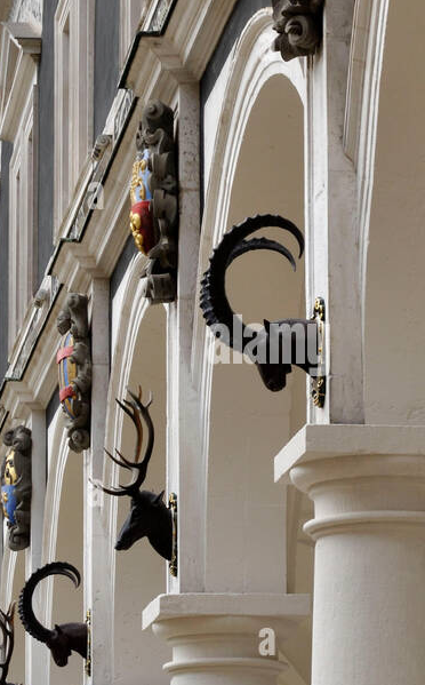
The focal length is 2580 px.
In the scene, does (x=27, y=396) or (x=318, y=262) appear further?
(x=27, y=396)

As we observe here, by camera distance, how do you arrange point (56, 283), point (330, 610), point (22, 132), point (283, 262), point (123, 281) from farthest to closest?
point (22, 132), point (56, 283), point (123, 281), point (283, 262), point (330, 610)

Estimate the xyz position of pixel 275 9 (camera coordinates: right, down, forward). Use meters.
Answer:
(0.23, -1.18, 9.21)

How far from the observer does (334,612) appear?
8414 mm

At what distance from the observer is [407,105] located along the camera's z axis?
8.42 meters

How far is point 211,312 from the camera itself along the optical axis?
935 centimetres

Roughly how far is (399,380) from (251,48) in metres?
2.63

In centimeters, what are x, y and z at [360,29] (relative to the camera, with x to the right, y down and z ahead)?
(49, -103, 855)

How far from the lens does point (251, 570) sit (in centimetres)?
1157

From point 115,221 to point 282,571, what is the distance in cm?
400

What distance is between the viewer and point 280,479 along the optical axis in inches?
355

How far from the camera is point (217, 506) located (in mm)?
11630

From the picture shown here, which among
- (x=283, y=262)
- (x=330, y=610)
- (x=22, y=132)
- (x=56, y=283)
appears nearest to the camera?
(x=330, y=610)

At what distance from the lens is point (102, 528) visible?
15240 millimetres

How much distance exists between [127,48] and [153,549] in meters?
3.20

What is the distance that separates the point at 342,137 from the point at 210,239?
297 centimetres

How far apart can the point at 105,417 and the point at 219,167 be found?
3.88 metres

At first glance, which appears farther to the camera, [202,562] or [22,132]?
[22,132]

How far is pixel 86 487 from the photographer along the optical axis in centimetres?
1652

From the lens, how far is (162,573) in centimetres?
1455

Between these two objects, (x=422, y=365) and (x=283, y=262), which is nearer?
(x=422, y=365)

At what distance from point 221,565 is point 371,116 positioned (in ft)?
11.7

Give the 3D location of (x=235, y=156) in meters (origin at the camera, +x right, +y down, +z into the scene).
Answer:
(0.10, -0.81, 11.21)
